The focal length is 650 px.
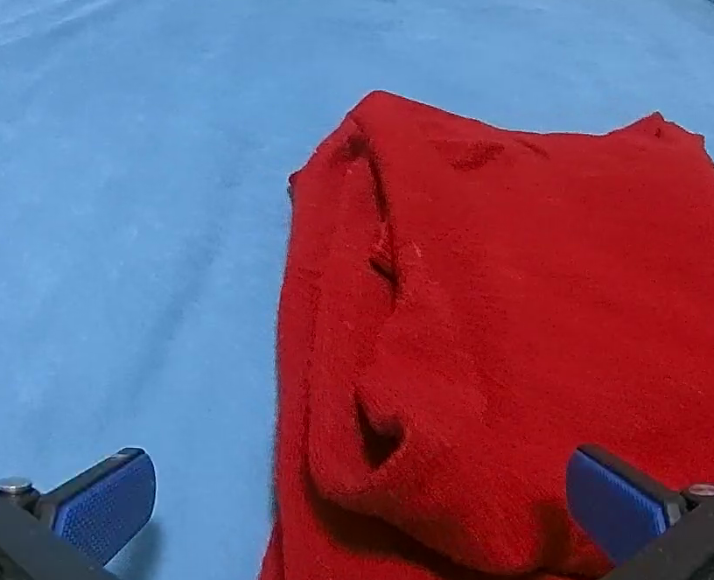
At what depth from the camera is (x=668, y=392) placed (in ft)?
0.566

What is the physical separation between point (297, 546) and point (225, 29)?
369 millimetres

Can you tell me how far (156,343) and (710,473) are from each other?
0.580 ft

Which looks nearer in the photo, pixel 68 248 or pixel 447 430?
pixel 447 430

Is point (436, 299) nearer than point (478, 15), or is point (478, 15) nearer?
point (436, 299)

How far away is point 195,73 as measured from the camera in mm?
361

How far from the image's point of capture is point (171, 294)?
228 mm

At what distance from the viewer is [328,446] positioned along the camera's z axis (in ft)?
0.515

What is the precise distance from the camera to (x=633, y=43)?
594 millimetres

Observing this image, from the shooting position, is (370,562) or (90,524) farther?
(370,562)

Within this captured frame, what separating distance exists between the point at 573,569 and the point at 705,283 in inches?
4.56

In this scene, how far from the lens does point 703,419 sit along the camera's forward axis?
0.544 feet

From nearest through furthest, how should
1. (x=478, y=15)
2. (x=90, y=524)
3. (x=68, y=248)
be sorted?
(x=90, y=524), (x=68, y=248), (x=478, y=15)

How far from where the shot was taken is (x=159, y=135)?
30.6cm

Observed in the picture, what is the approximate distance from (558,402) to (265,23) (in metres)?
0.373

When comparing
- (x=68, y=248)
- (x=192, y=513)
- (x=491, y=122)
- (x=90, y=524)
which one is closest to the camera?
(x=90, y=524)

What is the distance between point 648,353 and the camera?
18.3 cm

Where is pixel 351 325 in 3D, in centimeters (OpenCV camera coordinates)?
(-0.2, 1.0, 18.7)

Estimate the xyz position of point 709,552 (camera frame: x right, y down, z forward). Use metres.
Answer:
(0.048, 0.035, 0.073)

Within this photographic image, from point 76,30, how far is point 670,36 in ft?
2.052

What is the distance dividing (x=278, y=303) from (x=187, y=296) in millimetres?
33

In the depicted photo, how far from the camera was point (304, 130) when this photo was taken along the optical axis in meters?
0.333

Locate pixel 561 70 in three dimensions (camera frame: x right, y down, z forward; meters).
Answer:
(0.162, -0.176, 0.481)
